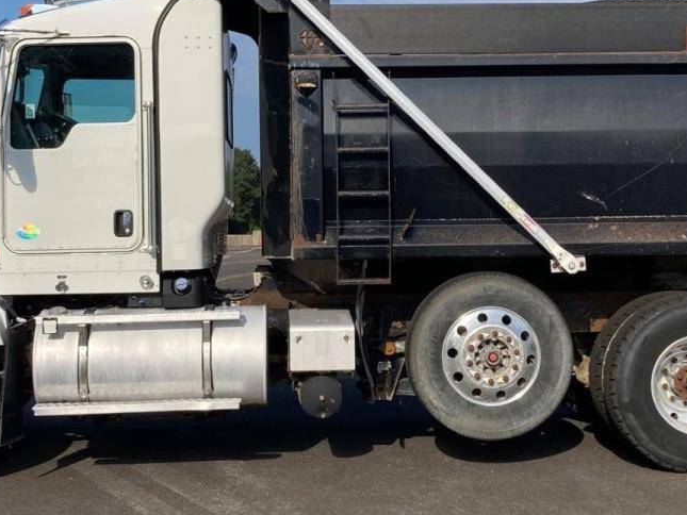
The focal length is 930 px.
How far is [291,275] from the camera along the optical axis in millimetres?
6264

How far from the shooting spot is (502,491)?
549cm

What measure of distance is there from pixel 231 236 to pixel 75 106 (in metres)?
1.39

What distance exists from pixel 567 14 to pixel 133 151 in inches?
114

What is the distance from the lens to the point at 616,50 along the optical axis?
5848mm

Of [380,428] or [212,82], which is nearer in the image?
[212,82]

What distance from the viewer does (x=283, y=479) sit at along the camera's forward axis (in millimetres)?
5801

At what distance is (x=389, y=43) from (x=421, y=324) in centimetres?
177

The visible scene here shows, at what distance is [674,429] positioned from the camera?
5.79 metres

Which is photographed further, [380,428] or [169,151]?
[380,428]

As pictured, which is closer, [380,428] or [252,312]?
[252,312]

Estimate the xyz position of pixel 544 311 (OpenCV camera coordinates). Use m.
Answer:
(1.25, 0.33, 5.81)

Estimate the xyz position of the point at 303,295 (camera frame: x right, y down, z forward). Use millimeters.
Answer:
(-276, 252, 6359)

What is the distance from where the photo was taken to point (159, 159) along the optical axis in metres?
6.01

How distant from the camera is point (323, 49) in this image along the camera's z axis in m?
5.77

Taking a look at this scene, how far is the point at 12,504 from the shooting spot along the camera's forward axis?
5360 millimetres

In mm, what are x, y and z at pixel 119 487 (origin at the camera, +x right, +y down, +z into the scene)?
(-1339, 1374, 5643)

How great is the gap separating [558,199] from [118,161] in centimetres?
282

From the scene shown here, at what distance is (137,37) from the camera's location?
600 cm

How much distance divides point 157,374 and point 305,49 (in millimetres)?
2203

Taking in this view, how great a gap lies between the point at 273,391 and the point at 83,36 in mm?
4378
